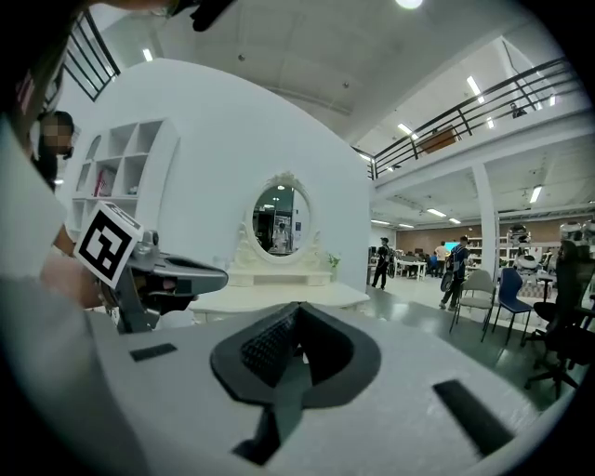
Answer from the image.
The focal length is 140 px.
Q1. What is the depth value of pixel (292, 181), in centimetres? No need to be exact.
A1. 107

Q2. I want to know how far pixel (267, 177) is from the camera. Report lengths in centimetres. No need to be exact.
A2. 103

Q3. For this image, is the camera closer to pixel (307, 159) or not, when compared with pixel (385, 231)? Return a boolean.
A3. true

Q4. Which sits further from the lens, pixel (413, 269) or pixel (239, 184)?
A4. pixel (413, 269)

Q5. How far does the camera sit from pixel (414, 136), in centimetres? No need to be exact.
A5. 236

